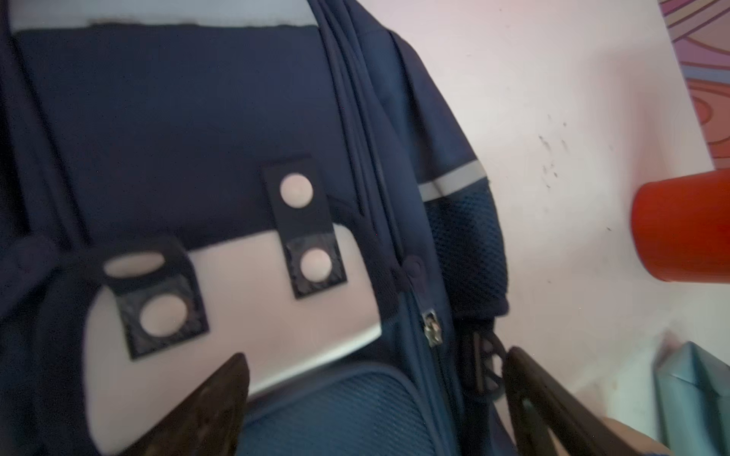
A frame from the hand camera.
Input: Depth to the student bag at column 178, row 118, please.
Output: About 114 millimeters
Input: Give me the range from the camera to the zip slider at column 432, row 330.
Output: About 145 millimeters
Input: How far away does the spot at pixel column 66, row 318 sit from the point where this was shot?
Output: About 91 millimeters
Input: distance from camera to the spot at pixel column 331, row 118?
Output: About 137 millimeters
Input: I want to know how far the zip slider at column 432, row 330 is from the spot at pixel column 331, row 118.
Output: About 123 millimeters
